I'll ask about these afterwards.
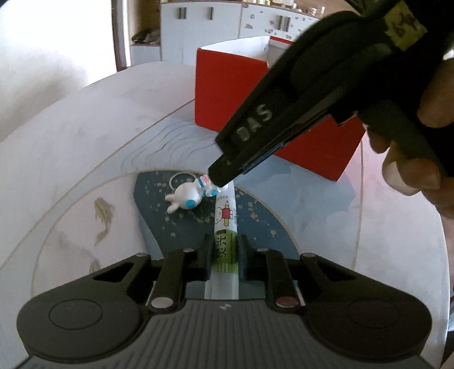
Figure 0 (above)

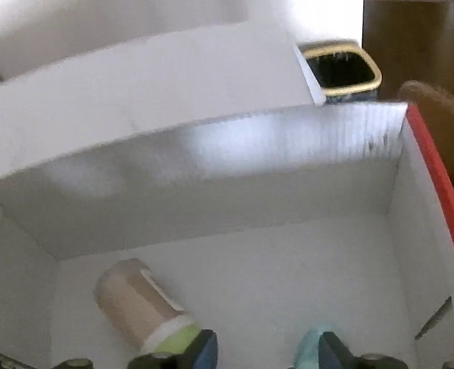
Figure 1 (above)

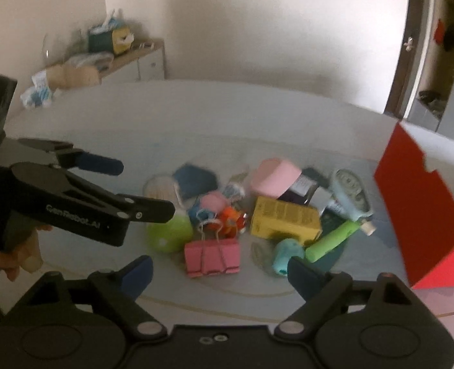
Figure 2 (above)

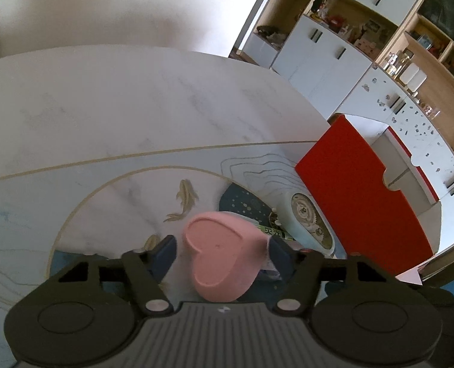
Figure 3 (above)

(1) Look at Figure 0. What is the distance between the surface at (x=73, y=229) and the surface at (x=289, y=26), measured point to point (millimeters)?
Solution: 1961 millimetres
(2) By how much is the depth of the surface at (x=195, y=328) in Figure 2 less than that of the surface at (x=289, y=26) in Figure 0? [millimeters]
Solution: 1273 millimetres
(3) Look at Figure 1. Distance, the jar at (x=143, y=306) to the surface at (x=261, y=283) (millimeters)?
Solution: 77 millimetres
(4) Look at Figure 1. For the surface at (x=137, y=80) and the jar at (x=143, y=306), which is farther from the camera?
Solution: the surface at (x=137, y=80)
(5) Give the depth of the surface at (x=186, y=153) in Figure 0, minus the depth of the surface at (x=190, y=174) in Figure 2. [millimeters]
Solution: -82 millimetres
